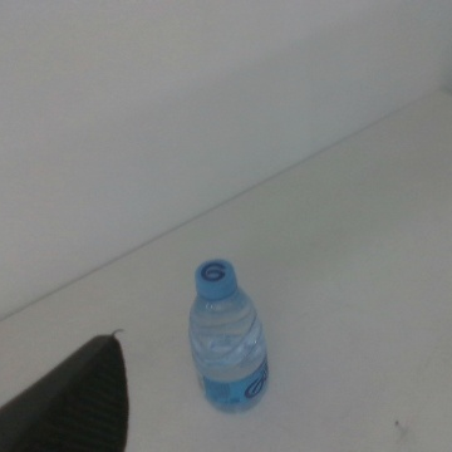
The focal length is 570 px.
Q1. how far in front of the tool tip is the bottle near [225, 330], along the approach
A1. 294 mm

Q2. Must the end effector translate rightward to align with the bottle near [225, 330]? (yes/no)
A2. no

